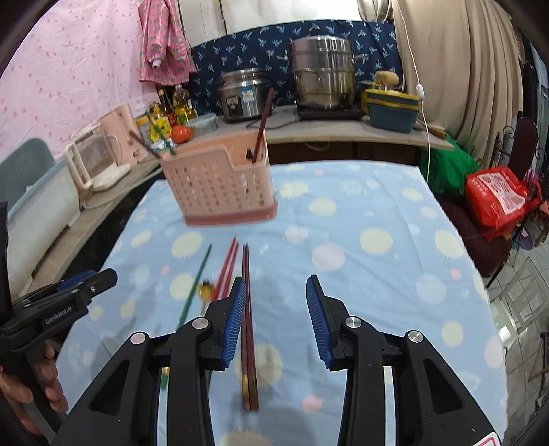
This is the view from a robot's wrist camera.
> Give me the range from the camera to the surface at <437, 142>. I need it in inches. Tell me briefly.
Looks like 21.8 inches.
> How far is the surface at <393, 78> from where the picture was taken, in inches? Tell me briefly.
I'd say 25.4 inches.
> Depth of the surface at <140, 322> from the viewer, in inches? Tell me briefly.
Estimated at 9.5 inches.
> Estimate how far from the lens the surface at <128, 278> is. I need it in inches. Tell me briefly.
Looks like 12.3 inches.
> i need the depth for the surface at <313, 412>
I need it in inches. Tell me briefly.
It's roughly 5.7 inches from the lens.
> What's the depth to the surface at <363, 163>, in inches? Tell me briefly.
I'd estimate 19.4 inches.
